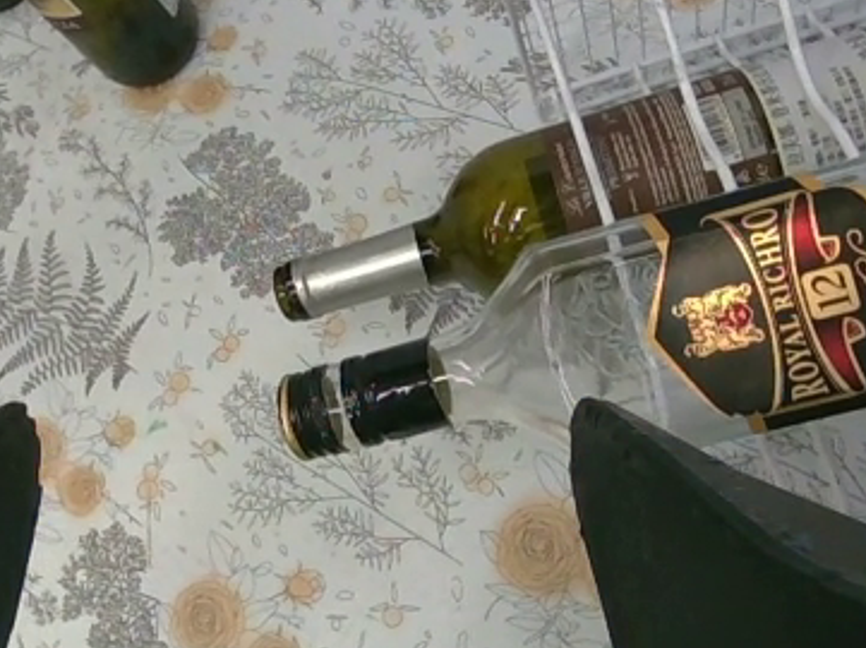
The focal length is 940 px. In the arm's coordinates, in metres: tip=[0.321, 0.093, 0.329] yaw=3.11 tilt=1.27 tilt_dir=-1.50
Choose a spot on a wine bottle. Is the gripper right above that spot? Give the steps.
Wine bottle: pixel (785, 301)
Where the gripper would land: (540, 594)
Offset right in the picture ≈ 0.090 m
Offset up in the picture ≈ 0.052 m
Picture right, in the arm's axes = (cos(yaw), sin(yaw)) = (cos(3.11), sin(3.11)) = (-1.000, 0.032)
Picture up, in the arm's axes = (-sin(yaw), cos(yaw)) = (-0.032, -1.000)
Move = offset right * picture right + offset up * picture up = 0.090 * (-1.000, 0.032) + 0.052 * (-0.032, -1.000) = (-0.092, -0.049) m
Target = tip + move = (0.321, 0.093) + (-0.092, -0.049) = (0.229, 0.044) m
Distance to move = sqrt((-0.092)^2 + (-0.049)^2) = 0.104 m
Lined up (within 0.02 m)? 0.104 >= 0.02, so no
